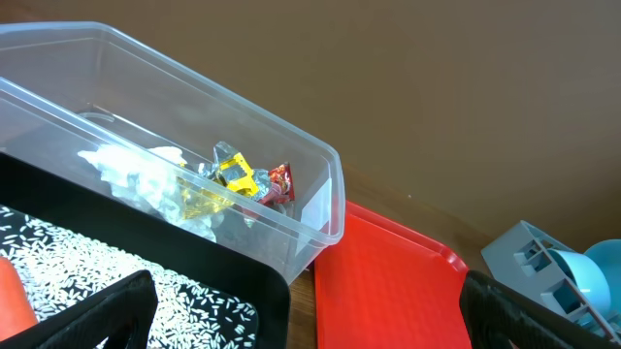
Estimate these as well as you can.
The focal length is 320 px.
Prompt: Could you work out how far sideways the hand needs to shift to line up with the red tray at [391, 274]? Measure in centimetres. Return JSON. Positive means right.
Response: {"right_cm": 11.0}

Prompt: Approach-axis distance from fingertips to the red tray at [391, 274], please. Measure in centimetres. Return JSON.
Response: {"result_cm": 25.2}

